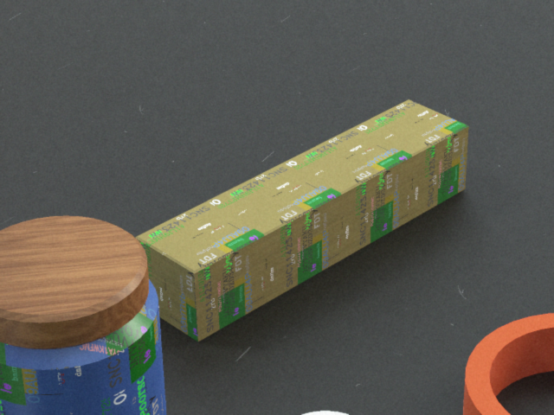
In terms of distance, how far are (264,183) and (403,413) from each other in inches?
5.65

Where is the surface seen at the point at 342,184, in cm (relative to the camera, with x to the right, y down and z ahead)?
(3.1, -1.1, 72.6)

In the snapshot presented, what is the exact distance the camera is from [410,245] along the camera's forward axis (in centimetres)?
75.0

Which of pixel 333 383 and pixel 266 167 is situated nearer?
pixel 333 383

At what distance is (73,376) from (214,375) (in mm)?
147

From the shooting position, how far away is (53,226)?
564 millimetres

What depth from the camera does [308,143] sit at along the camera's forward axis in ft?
2.752

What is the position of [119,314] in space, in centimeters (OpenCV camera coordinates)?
(-5.5, 3.7, 52.9)

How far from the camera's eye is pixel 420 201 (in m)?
0.769

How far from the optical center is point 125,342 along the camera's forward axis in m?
0.534

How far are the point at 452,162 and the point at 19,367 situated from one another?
31.7 centimetres

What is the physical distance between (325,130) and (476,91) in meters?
0.100

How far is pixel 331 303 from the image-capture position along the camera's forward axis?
71.1 centimetres

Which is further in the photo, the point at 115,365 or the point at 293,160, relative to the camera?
the point at 293,160

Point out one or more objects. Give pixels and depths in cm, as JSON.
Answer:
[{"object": "box", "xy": [302, 216], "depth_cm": 70.5}]

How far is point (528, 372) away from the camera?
2.168 ft

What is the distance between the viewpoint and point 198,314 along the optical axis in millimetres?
679

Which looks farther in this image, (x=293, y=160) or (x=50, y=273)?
(x=293, y=160)
